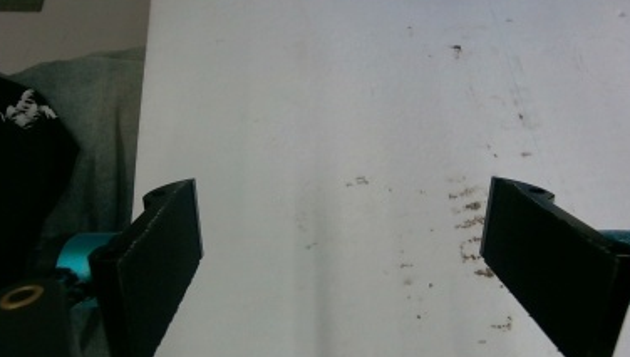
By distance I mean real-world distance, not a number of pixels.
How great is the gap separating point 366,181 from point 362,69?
0.097 metres

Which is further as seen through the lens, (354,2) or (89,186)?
(89,186)

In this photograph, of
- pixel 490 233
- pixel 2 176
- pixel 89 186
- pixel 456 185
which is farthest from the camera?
pixel 89 186

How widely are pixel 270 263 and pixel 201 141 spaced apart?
0.347ft

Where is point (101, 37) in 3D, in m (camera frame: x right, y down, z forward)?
(-0.724, -0.477, 1.197)

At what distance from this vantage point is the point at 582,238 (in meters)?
0.070

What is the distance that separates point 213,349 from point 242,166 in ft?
0.405

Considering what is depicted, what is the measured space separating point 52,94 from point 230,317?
338 mm

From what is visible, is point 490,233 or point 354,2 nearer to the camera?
point 490,233

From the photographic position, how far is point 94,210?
389 millimetres

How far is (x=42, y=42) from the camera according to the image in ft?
3.897

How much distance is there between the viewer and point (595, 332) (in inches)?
2.66

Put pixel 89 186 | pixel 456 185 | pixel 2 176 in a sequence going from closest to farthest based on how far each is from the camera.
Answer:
pixel 456 185
pixel 2 176
pixel 89 186

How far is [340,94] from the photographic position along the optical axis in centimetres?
29.0

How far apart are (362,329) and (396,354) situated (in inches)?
0.98

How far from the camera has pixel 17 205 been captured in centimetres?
32.1

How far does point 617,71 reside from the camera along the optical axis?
0.305m

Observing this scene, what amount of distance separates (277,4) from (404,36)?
4.50 inches

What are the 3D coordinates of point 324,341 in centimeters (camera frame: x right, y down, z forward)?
(0.6, 10.2, 23.0)

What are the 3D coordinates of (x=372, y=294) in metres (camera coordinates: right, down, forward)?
(0.038, 0.076, 0.241)

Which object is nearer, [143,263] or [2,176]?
[143,263]

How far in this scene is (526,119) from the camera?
287 mm

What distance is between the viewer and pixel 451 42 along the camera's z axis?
0.310 metres
